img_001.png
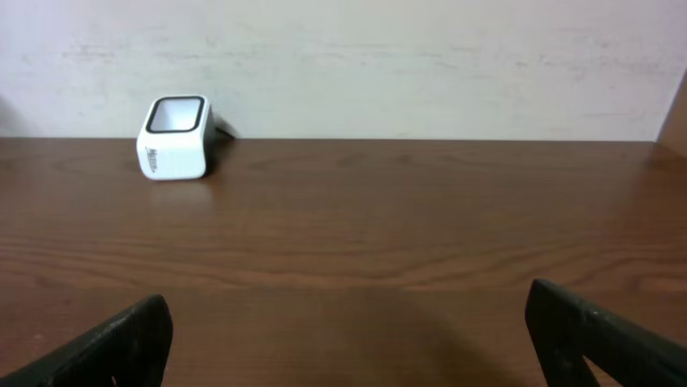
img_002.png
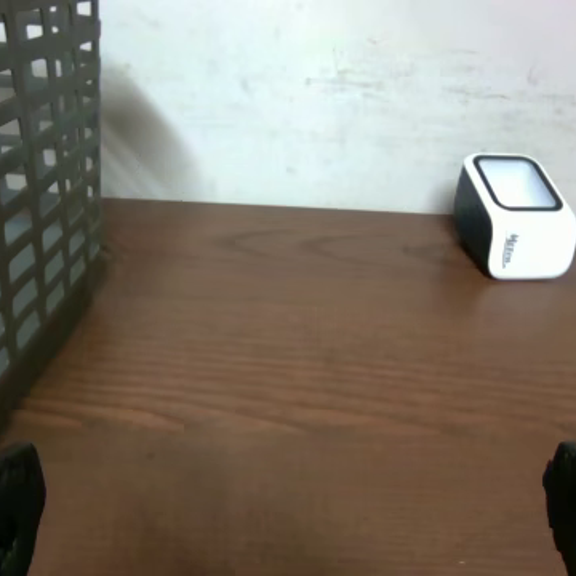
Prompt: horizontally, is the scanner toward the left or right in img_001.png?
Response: left

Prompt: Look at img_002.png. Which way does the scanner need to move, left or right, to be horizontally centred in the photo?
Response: left

